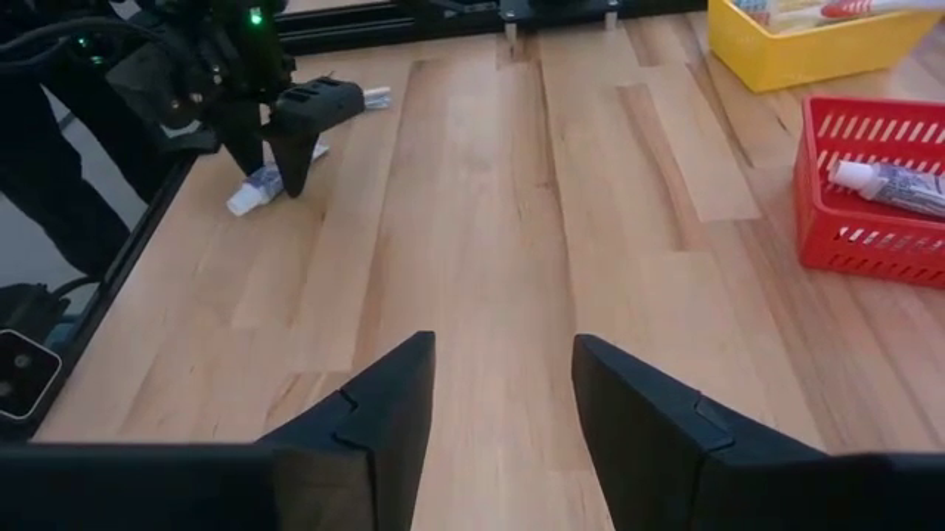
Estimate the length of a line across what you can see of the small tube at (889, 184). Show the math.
Physical size: about 2.5 cm
Edges: (885, 202), (894, 165)
Size in pixels = sqrt((894 - 885)^2 + (202 - 165)^2) = 38 px
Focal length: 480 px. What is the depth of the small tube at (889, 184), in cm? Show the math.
Depth = focal length * physical size / size in pixels = 480 * 2.5 / 38 = 31.6 cm
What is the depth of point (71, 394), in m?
0.30
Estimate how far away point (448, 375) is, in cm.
27.9
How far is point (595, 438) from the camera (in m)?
0.09
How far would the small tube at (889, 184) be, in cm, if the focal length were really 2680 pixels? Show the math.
Depth = focal length * physical size / size in pixels = 2680 * 2.5 / 38 = 176.3 cm
